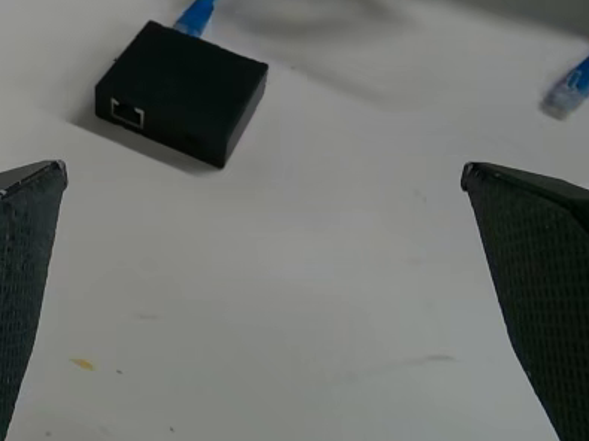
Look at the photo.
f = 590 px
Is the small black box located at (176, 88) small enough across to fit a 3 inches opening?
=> yes
